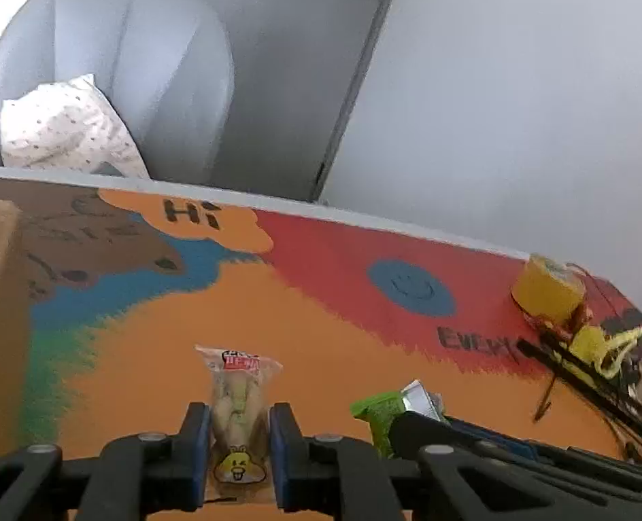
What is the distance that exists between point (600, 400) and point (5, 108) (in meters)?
0.934

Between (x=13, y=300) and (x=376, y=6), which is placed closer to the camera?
(x=13, y=300)

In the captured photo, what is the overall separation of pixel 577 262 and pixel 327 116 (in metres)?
1.305

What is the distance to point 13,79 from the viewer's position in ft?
2.470

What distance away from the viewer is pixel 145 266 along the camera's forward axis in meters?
0.364

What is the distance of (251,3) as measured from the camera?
1.678 meters

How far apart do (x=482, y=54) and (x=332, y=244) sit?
107.6 cm

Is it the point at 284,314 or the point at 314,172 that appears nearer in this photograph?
the point at 284,314

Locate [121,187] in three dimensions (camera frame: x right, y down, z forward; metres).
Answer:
(-0.188, -0.072, 0.453)

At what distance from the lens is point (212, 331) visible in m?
0.330

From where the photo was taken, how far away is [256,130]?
1971 mm

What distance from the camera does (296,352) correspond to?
0.345 meters

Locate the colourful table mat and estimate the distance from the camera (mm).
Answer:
[315,330], 373 mm

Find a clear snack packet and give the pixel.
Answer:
(238,418)

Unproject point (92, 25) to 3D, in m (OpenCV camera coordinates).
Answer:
(-0.425, -0.470, 0.837)

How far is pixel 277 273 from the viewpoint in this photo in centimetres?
42.1

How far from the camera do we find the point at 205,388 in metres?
0.286

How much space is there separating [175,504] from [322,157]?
2.078 meters

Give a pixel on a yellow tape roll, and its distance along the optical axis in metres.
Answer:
(546, 289), 0.520 metres

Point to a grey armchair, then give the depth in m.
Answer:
[124, 65], 0.896 m

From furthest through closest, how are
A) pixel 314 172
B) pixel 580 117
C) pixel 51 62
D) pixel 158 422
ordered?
1. pixel 314 172
2. pixel 580 117
3. pixel 51 62
4. pixel 158 422

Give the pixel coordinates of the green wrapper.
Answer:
(379, 411)
